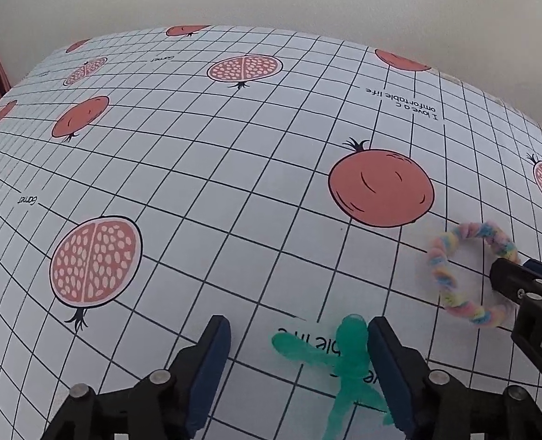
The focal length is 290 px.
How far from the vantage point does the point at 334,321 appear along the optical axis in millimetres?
119

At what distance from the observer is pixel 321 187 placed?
0.522 ft

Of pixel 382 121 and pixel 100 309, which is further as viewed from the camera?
pixel 382 121

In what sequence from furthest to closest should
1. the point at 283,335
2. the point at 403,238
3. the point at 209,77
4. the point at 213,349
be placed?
the point at 209,77, the point at 403,238, the point at 283,335, the point at 213,349

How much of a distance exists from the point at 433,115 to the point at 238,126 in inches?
6.19

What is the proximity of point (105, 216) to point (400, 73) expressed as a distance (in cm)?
27.9

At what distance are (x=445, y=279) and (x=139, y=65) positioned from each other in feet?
1.130

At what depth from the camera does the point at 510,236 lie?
0.454ft

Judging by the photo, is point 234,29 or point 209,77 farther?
point 234,29

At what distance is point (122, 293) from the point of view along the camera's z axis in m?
0.129

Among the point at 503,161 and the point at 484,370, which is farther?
the point at 503,161

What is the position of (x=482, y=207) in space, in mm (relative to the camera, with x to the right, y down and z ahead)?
(137, -12, 151)

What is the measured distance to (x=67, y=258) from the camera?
0.141 m

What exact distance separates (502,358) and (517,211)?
4.33 inches

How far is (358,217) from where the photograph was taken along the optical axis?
0.148 meters

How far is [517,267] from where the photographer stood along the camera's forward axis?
10.3 centimetres

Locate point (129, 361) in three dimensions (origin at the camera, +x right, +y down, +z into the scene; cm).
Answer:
(-6.8, 6.3, 11.1)

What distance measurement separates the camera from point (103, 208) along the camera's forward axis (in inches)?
6.23

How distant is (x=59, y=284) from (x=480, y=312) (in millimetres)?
234

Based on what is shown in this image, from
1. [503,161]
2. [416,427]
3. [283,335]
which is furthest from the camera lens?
[503,161]

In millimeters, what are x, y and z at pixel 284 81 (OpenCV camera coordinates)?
(9, -117, 222)

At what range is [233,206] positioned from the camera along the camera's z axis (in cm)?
15.4

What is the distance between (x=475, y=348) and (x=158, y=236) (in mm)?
175
